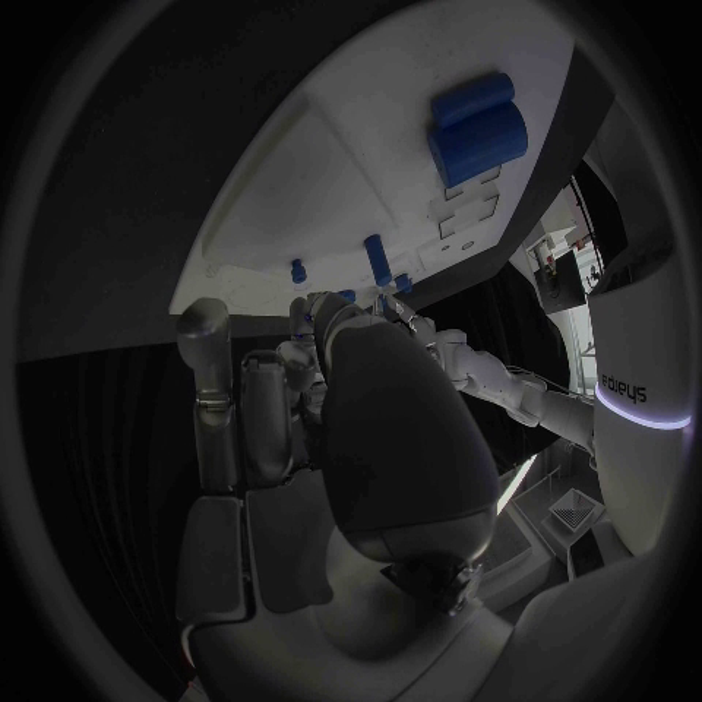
Q: How far apart, point to point, are the point at (492, 259) and the point at (313, 259)?
[1] 0.493 m [2] 0.298 m [3] 0.816 m
A: [1] 0.493 m
Q: Please tell me the depth of the point at (508, 205) as seen from the camera.
[1] 0.185 m [2] 0.266 m [3] 0.128 m
A: [1] 0.185 m
Q: At what distance from the camera does the point at (272, 193) appear?
[1] 0.044 m [2] 0.092 m
A: [2] 0.092 m
